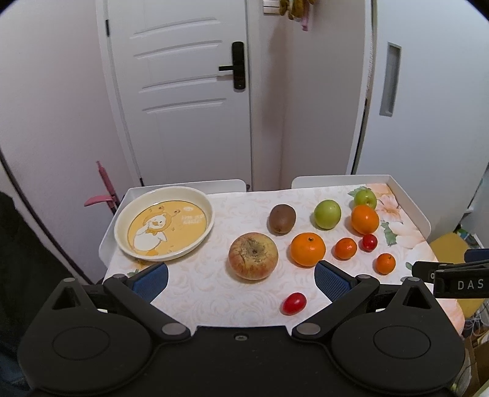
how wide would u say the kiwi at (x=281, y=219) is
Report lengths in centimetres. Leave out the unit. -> 4.9
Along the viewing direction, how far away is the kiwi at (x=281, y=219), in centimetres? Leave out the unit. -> 40.5
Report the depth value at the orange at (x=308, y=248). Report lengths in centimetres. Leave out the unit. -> 34.0
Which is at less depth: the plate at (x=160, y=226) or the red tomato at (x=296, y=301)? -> red tomato
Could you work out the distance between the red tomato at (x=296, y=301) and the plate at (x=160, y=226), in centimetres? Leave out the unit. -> 29.2
